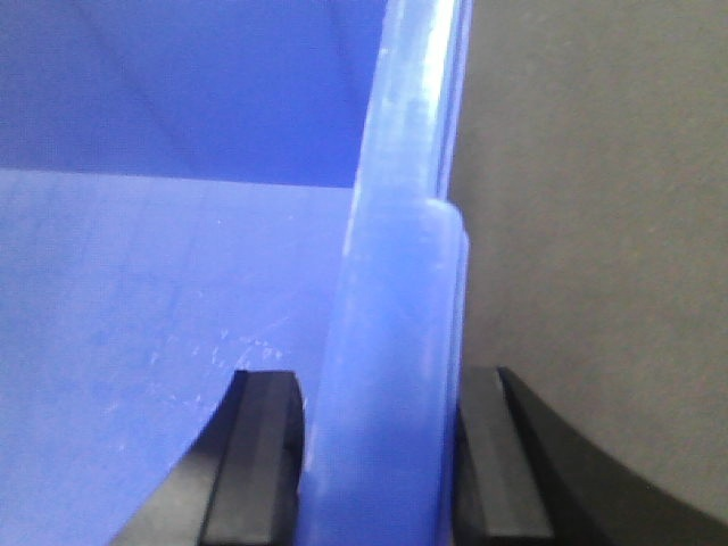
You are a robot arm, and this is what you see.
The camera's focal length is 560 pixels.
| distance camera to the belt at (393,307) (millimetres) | 104 |
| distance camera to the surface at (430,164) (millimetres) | 115 |
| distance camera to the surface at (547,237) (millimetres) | 494 |
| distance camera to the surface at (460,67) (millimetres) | 131 |
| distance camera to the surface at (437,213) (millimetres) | 111 |
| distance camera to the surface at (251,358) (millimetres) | 275 |
